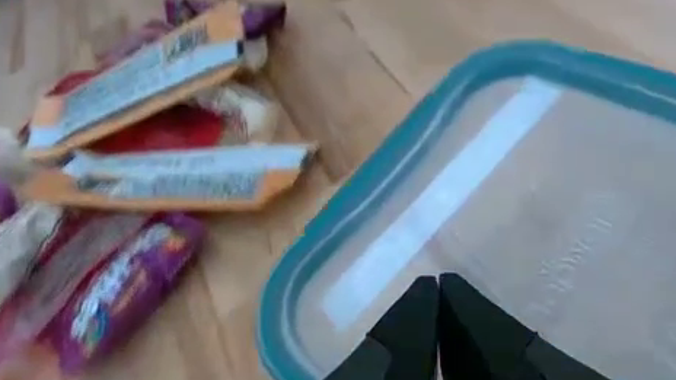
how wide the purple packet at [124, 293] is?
0.031 meters
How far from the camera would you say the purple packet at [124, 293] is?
0.196 meters
